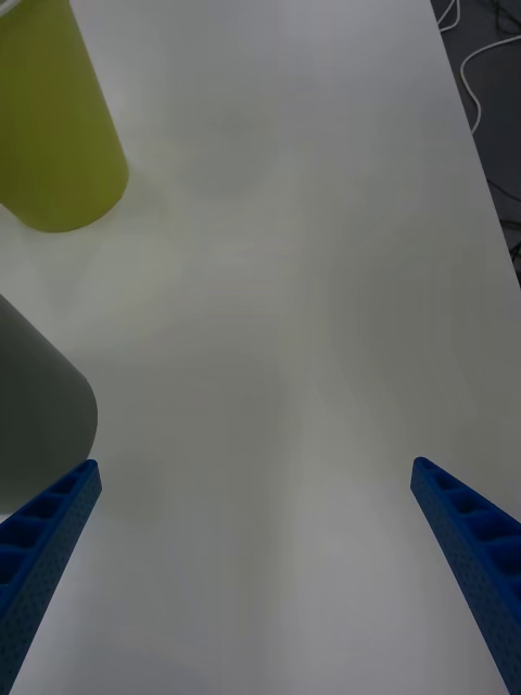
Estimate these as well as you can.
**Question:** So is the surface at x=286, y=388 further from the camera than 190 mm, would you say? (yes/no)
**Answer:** Yes.

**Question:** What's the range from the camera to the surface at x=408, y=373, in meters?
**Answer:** 0.40 m, roughly.

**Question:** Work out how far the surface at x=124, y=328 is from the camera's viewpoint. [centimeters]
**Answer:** About 46 cm.

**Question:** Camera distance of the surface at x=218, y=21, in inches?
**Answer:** Close to 25 in.

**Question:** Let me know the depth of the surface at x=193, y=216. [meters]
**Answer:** 0.50 m, roughly.

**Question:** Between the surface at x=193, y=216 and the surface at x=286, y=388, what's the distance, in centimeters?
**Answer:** Looks like 24 cm.

